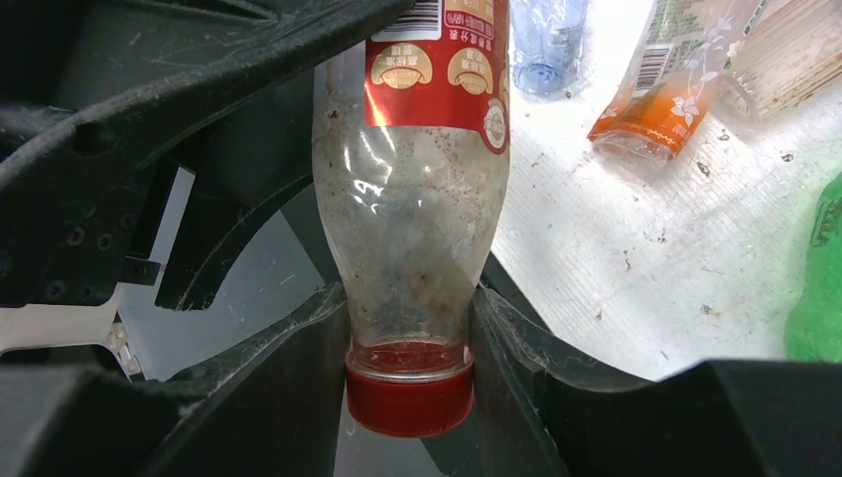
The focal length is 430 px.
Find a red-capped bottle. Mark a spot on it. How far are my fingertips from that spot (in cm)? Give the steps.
Where the fingertips would meet: pixel (409, 291), depth ≈ 14.9 cm
Red-capped bottle: pixel (412, 219), depth ≈ 11.1 cm
Forward = object depth - fingertip depth = 11.1 - 14.9 = -3.8 cm
Right of the fingertips ≈ 0.2 cm
Down from the fingertips ≈ -2.3 cm
Total distance = sqrt(forward^2 + right^2 + down^2) = sqrt((-3.8)^2 + 0.2^2 + (-2.3)^2) = 4.4 cm
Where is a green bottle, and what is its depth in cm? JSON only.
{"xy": [819, 278], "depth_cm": 22.7}
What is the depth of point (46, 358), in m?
0.120
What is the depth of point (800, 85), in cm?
23.4
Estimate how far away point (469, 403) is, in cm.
12.0
